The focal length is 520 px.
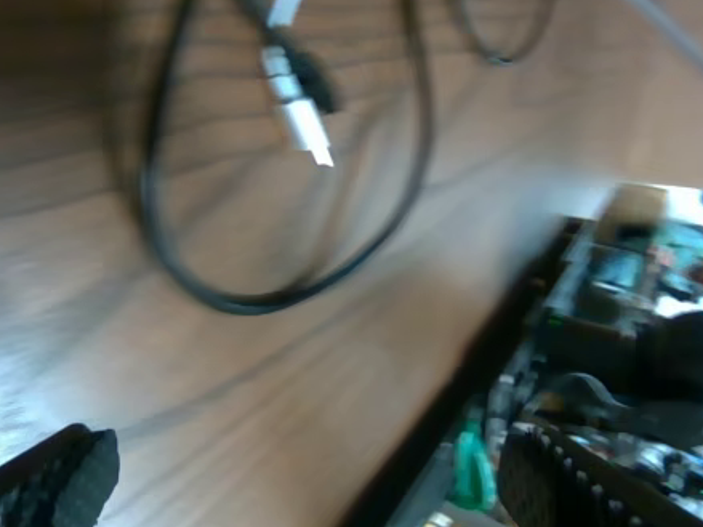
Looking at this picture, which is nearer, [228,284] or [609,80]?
[228,284]

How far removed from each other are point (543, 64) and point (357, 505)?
316 millimetres

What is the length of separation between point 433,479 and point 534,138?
255mm

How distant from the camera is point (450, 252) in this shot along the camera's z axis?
30.8cm

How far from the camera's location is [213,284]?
0.503ft

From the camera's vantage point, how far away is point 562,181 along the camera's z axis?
515mm

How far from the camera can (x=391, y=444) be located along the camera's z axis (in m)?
0.30

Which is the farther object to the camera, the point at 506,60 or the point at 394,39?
the point at 506,60

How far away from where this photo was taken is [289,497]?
0.712ft

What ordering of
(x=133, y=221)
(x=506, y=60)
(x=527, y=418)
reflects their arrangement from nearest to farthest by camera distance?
(x=133, y=221) → (x=506, y=60) → (x=527, y=418)

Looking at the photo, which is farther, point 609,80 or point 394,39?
point 609,80

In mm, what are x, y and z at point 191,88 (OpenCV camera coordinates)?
(-41, -45, 131)

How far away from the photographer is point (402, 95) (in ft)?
0.73

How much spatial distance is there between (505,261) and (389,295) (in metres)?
0.18

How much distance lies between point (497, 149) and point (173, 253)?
0.830ft

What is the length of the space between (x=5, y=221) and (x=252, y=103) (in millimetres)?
76

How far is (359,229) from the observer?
21.7cm

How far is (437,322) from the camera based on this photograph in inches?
12.54

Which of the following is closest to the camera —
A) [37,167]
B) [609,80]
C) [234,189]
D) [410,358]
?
[37,167]

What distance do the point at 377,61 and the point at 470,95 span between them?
97 millimetres

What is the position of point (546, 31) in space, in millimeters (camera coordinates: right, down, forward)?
(133, -159, 367)

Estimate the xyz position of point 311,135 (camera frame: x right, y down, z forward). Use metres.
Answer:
(-0.014, -0.043, 0.175)

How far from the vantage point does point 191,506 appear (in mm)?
166
